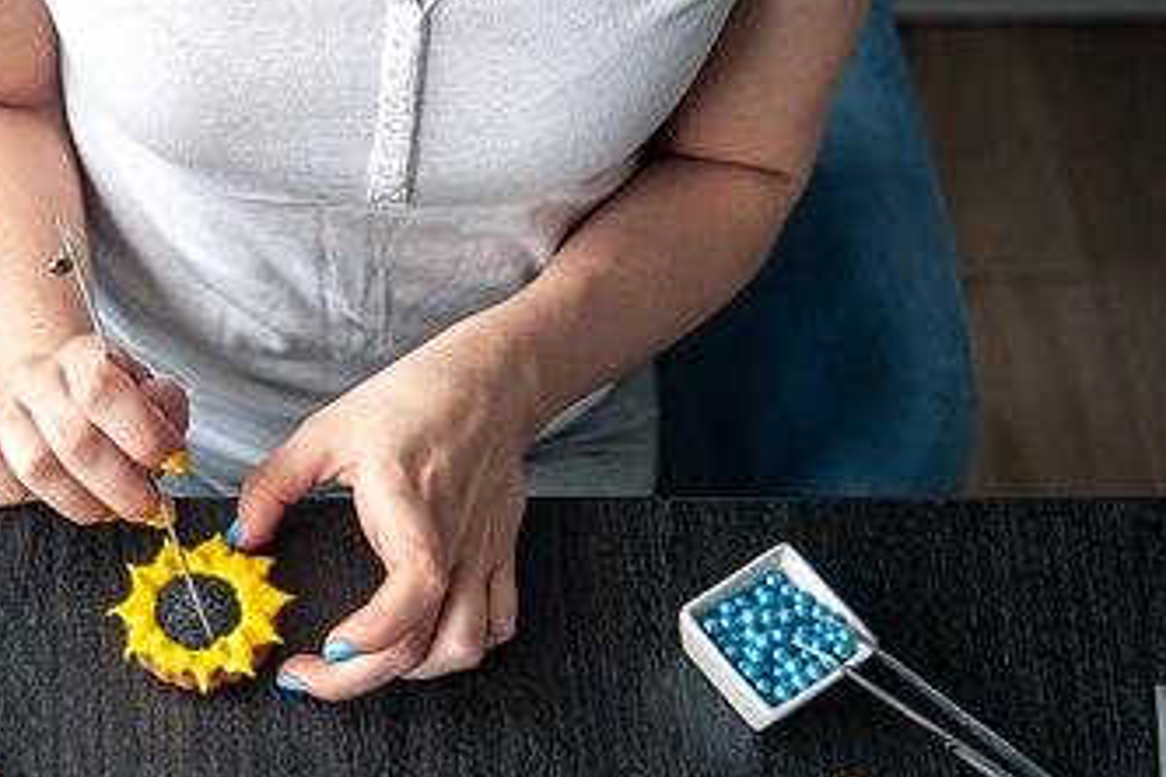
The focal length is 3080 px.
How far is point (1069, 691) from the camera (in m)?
1.151
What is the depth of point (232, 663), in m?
1.133
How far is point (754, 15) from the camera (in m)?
1.254
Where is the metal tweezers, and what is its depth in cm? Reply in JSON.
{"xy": [992, 754], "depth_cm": 113.4}
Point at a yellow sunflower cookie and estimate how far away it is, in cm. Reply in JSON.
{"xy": [211, 628], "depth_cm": 114.0}
